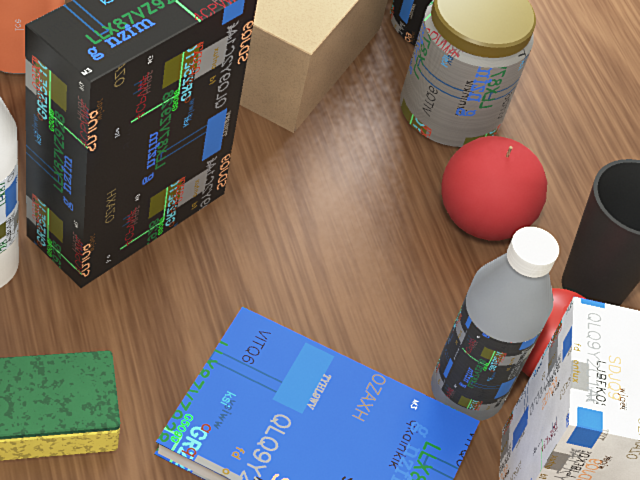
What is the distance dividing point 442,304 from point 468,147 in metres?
0.122

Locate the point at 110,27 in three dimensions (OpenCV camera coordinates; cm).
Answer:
(-13.0, -13.2, 83.9)

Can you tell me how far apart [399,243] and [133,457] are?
0.278 metres

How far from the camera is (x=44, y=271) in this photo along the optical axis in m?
0.977

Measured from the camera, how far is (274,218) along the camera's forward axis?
1043 millimetres

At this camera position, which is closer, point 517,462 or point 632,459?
point 632,459

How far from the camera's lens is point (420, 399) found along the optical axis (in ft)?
3.092

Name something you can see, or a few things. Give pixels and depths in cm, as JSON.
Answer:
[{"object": "jar", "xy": [466, 67], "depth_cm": 104.5}, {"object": "box", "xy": [128, 122], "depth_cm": 87.1}]

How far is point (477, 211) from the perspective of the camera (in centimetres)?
101.7

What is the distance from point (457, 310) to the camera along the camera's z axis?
1017 millimetres

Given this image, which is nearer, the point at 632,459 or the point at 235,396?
the point at 632,459

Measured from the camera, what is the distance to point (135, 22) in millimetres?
845

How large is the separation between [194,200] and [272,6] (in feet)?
0.551

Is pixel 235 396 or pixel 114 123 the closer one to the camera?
pixel 114 123

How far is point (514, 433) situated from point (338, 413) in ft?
0.393

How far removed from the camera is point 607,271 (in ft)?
3.248

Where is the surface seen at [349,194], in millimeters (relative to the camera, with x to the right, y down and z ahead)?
(23, -36, 1070)

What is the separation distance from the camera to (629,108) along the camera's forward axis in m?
1.185
